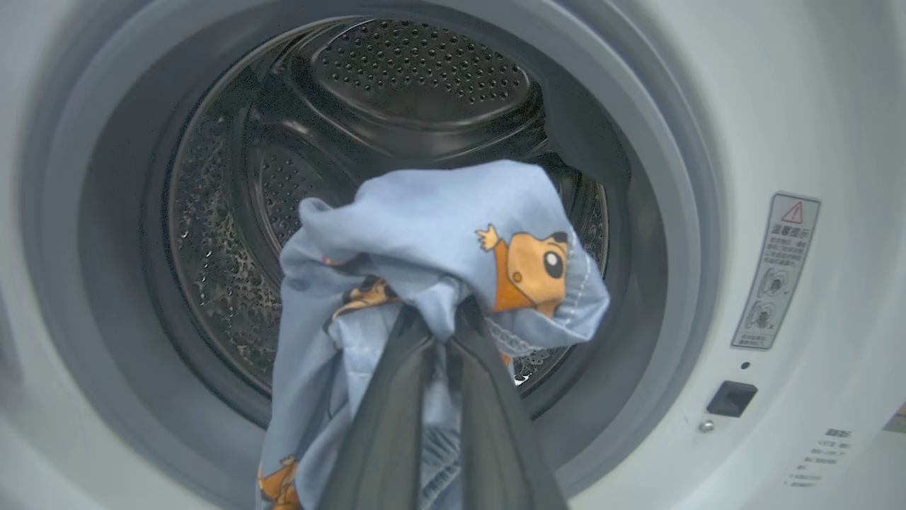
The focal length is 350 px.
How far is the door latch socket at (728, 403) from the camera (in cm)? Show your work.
True size ≈ 2.2 cm
Edges: (721, 415), (742, 383)
Size in the image = √((742 − 721)² + (415 − 383)²) = 38 px
Depth = focal length × true size ÷ size in the image = 350 × 2.2 ÷ 38 = 20.3 cm
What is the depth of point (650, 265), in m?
0.173
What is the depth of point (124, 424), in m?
0.183
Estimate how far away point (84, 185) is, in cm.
13.8
